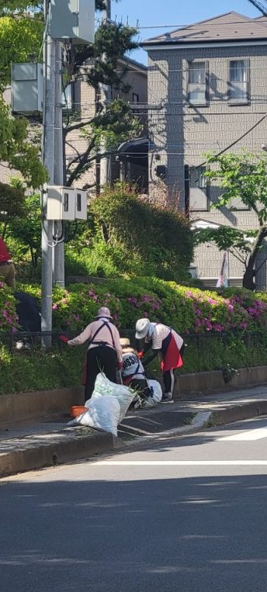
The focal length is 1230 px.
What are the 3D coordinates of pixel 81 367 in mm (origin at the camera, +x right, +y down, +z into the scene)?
(-841, 1146, 19790)

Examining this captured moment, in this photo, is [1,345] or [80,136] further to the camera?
[80,136]

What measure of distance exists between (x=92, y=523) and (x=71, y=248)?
19.2 m

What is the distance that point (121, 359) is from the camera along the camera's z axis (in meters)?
18.4

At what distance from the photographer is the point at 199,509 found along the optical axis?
10.1 m

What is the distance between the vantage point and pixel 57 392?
18537 millimetres

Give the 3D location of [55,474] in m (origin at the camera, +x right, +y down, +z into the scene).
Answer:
(-0.83, 1.91, 13.17)

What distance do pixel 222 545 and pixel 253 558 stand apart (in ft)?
1.64

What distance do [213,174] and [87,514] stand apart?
81.8 feet

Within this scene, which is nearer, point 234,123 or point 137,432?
point 137,432

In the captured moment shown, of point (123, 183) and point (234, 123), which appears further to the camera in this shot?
point (234, 123)

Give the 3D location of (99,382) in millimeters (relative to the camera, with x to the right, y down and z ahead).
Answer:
(-466, 1199, 17001)

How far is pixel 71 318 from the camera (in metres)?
19.9

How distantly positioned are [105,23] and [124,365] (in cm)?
1609

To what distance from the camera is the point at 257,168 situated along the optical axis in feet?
115

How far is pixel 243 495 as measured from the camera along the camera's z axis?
427 inches

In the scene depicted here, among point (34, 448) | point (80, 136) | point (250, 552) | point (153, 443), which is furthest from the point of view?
point (80, 136)

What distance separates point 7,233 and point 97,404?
32.7 ft

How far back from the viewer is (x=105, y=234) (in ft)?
95.9

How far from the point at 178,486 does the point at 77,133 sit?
33868mm

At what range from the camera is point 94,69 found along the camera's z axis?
110 feet

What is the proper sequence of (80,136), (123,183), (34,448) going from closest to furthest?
(34,448)
(123,183)
(80,136)

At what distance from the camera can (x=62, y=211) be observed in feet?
63.0
